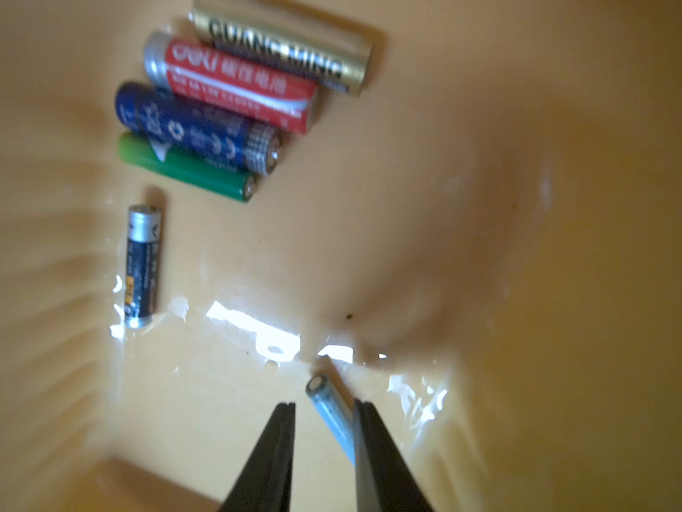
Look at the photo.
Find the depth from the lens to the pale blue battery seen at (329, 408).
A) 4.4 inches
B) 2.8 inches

A

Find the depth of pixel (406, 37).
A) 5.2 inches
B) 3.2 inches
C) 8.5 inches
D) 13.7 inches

B

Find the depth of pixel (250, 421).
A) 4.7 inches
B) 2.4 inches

A

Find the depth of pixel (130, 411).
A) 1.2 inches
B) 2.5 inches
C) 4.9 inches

C

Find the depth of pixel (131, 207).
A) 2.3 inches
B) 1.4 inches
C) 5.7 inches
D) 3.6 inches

D

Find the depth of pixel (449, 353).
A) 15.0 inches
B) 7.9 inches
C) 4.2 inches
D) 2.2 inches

C

